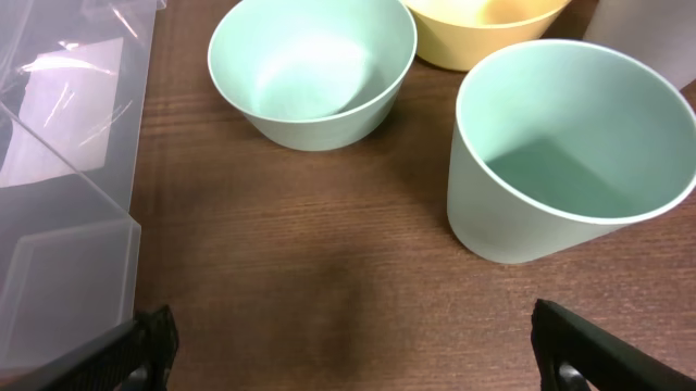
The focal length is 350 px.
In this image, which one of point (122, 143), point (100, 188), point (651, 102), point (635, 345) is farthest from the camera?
point (122, 143)

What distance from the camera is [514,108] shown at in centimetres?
16.0

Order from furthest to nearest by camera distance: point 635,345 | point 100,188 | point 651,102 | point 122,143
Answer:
point 122,143 > point 100,188 > point 635,345 > point 651,102

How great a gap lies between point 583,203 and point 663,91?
0.058 m

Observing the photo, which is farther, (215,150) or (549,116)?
(215,150)

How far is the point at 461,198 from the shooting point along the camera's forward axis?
0.477ft

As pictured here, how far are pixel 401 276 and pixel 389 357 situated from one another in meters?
0.039

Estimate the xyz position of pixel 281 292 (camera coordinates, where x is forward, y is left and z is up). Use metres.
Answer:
(0.185, 0.033, -0.052)

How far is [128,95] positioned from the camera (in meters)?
0.245

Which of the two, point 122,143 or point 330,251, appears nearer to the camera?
point 330,251

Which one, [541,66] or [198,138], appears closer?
[541,66]

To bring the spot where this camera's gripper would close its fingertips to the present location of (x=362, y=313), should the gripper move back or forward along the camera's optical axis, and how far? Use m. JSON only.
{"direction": "forward", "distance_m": 0.082}

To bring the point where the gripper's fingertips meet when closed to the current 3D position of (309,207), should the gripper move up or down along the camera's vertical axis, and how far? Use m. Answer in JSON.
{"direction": "up", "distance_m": 0.027}

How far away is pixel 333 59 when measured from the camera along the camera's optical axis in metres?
0.251

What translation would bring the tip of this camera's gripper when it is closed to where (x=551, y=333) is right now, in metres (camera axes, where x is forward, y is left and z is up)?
(-0.010, -0.051, 0.001)

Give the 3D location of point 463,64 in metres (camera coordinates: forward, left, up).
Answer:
(0.228, -0.077, 0.084)

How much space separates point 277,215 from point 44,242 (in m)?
0.106

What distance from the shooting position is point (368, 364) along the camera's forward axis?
6.54 inches

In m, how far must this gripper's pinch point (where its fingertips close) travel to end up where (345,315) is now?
0.086

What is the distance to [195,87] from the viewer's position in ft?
0.844

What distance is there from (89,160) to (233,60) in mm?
101

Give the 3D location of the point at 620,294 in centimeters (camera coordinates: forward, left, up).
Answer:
(17.0, -13.4, -4.9)

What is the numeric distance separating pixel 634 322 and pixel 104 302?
259mm

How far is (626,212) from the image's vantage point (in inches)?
5.22

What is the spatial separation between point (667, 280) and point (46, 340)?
0.285 metres

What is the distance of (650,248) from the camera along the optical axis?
0.178 meters

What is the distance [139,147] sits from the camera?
0.236m
